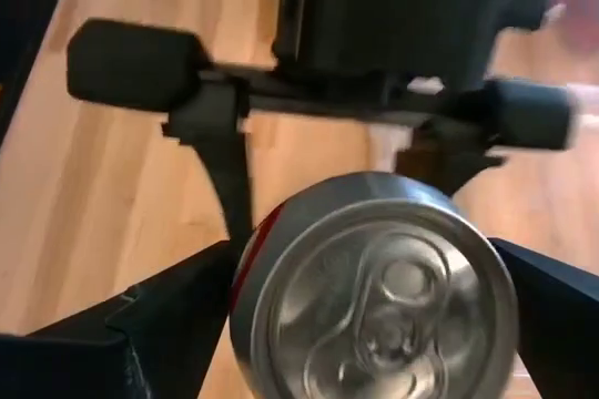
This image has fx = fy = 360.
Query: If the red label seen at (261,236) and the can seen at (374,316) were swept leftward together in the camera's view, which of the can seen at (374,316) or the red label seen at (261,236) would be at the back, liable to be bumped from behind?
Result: The can.
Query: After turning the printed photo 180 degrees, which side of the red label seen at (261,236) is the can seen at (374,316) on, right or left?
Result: Left.
